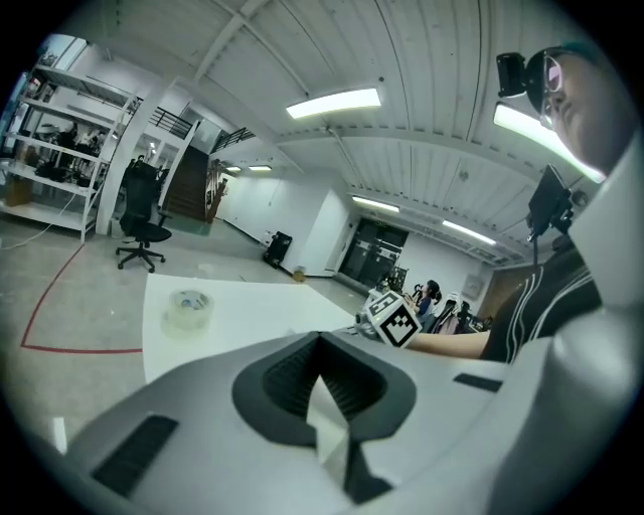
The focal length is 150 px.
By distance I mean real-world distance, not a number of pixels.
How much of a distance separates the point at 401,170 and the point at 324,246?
2354 mm

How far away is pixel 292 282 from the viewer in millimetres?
2939

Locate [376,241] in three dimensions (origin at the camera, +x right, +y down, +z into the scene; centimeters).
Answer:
(147.8, -40.1, 386.9)

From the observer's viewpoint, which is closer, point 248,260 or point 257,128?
point 257,128

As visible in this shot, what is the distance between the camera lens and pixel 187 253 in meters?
1.977

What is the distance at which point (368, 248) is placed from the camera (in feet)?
12.905

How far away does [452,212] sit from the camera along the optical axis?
2370 mm

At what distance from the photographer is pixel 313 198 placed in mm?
3174

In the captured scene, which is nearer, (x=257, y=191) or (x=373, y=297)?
(x=373, y=297)

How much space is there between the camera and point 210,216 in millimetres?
3572

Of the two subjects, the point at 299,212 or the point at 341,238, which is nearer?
the point at 299,212

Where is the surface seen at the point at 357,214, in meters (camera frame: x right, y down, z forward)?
(1.032, -1.193, 4.120)

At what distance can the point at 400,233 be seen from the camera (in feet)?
11.830

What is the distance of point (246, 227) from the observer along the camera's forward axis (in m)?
4.103

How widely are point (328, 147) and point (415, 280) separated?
3493 mm

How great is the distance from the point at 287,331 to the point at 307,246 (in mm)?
2871

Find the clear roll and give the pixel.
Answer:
(188, 309)

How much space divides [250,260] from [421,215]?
3975 millimetres
